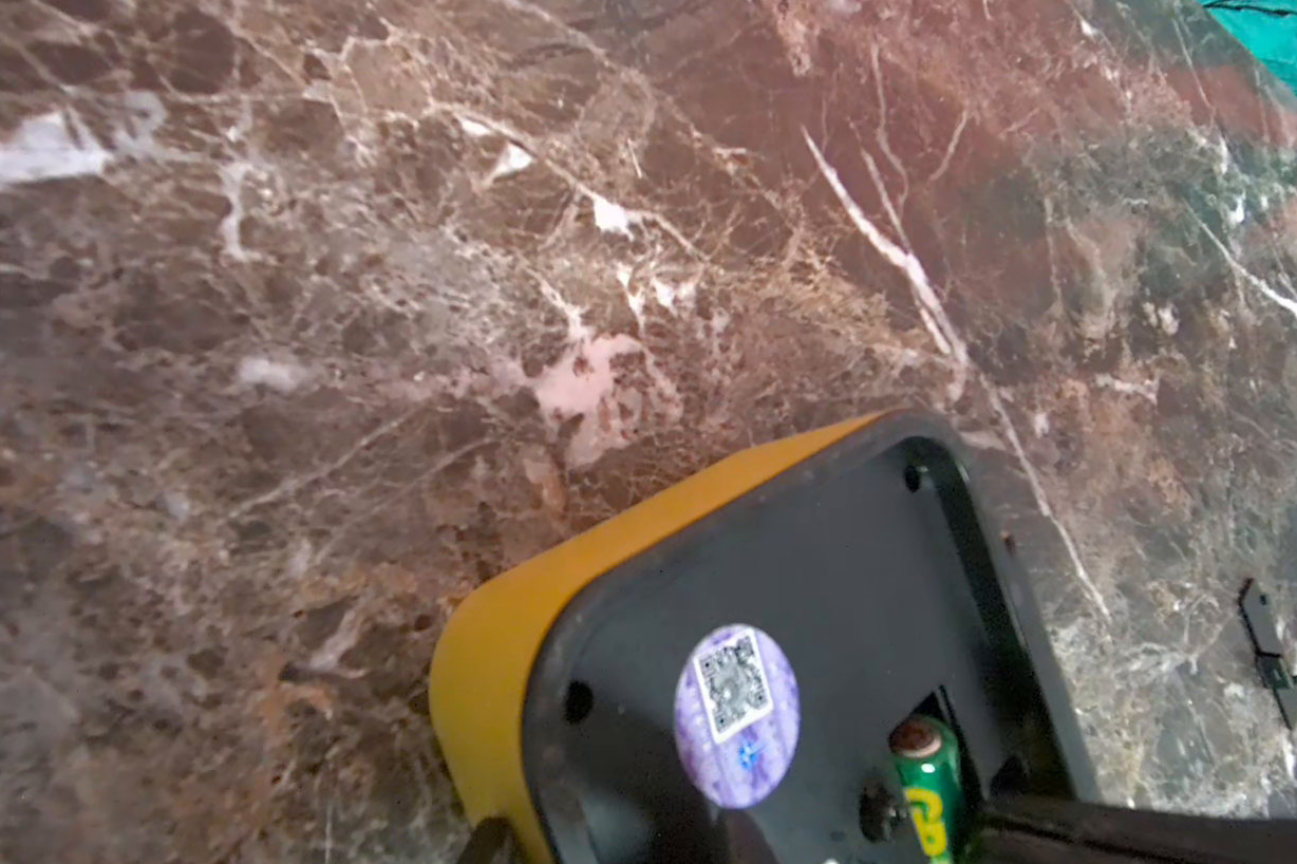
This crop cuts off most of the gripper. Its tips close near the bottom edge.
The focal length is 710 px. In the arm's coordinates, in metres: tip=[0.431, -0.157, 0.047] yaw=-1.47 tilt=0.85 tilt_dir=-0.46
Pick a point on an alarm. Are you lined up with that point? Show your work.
Alarm: at (820, 578)
Spot straight below the gripper: (609, 849)
Offset right in the image: about 0.035 m
Offset up in the image: about 0.035 m
Image right, in the arm's axes = (cos(yaw), sin(yaw)) = (cos(-1.47), sin(-1.47)) = (0.101, -0.995)
Image up, in the arm's axes = (-sin(yaw), cos(yaw)) = (0.995, 0.101)
Move = offset right * image right + offset up * image up = 0.035 * (0.101, -0.995) + 0.035 * (0.995, 0.101) = (0.038, -0.031) m
Target = tip + move = (0.431, -0.157) + (0.038, -0.031) = (0.469, -0.188) m
Length of the move = sqrt(0.038^2 + (-0.031)^2) = 0.049 m
Lined up (within 0.02 m)? 0.049 >= 0.02, so no
